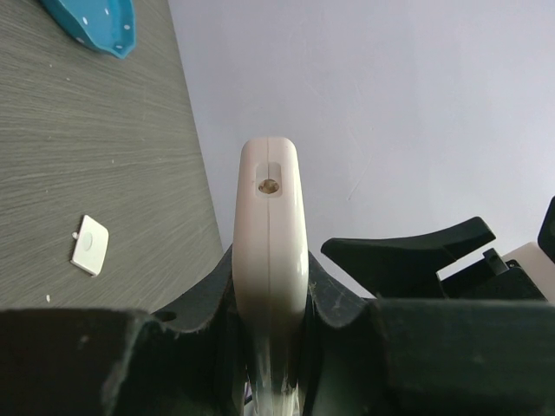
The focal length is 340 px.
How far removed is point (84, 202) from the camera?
1.029 ft

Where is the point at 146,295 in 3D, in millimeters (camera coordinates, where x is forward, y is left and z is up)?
(396, 154, -100)

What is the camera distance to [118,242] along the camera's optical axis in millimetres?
357

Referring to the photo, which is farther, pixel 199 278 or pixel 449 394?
pixel 199 278

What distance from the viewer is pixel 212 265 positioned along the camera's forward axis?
66.7cm

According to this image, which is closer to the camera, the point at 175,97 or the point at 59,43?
the point at 59,43

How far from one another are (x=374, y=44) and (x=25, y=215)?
28.19 inches

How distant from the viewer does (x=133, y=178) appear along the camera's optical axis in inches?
16.40

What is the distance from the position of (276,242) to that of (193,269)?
0.519 meters

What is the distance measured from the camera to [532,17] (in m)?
0.705

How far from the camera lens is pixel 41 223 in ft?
0.845

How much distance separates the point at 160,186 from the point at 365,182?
18.29 inches

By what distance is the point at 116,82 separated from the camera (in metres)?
0.416

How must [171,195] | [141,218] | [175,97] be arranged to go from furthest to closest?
[175,97] > [171,195] > [141,218]

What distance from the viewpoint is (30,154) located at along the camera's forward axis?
0.850 ft

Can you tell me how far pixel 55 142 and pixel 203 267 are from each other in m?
0.371

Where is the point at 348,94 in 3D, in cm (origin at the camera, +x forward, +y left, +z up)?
(74.5, -15.3, 25.4)

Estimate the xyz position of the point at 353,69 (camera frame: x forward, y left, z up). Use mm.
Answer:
(736, -163, 304)

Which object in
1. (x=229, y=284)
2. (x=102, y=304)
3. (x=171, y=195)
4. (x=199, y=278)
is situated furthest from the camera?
(x=199, y=278)

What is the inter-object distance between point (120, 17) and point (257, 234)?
1.558ft

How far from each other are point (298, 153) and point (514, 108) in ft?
1.576

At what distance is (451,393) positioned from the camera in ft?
0.099

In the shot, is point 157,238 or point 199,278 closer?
point 157,238
